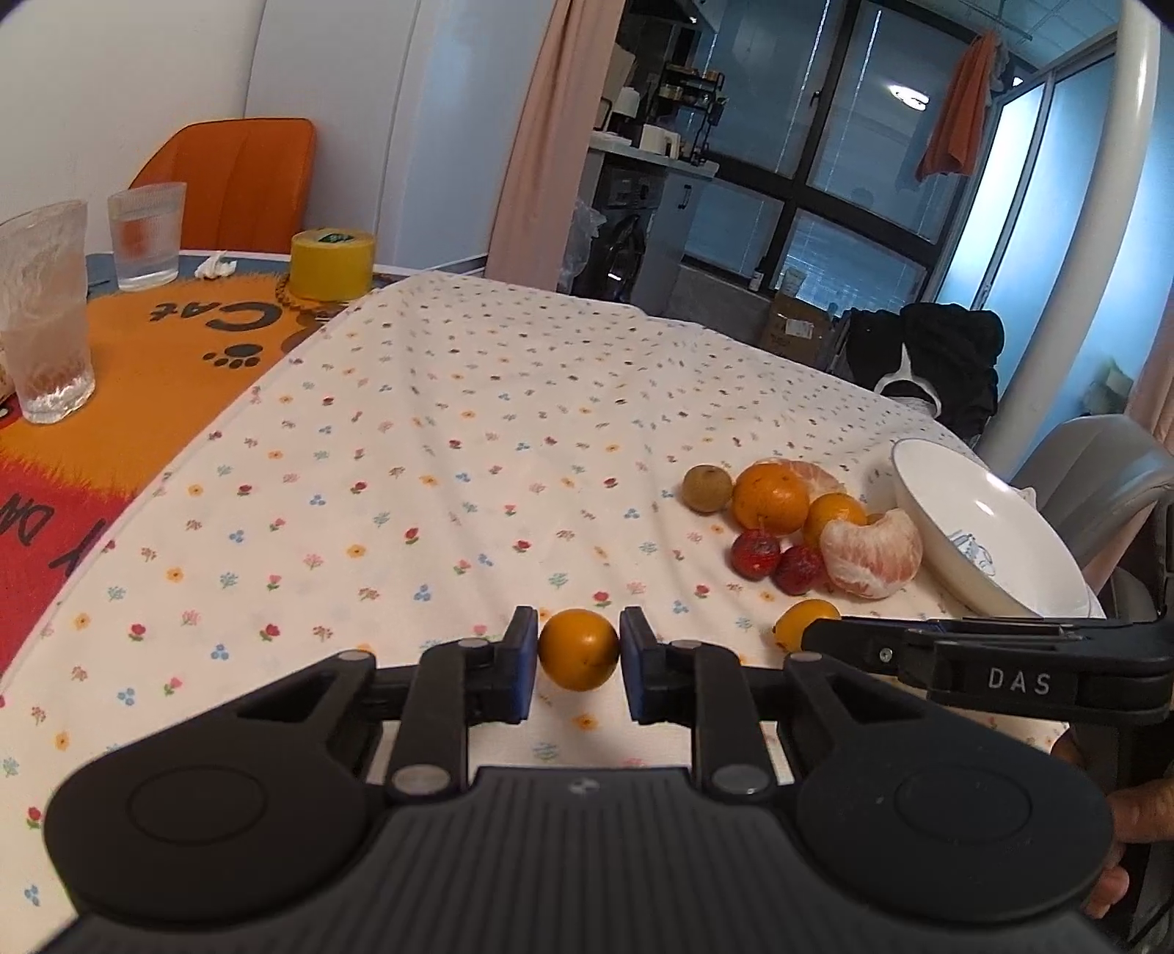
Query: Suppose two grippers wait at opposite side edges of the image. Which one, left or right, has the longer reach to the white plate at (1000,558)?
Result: left
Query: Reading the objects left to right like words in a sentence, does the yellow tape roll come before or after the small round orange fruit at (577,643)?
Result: before
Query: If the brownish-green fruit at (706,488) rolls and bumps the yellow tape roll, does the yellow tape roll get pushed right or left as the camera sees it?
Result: left
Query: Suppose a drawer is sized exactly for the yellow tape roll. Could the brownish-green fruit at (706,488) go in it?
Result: yes
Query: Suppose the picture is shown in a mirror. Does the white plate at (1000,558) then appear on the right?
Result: no
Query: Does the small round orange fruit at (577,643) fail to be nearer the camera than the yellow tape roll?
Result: no
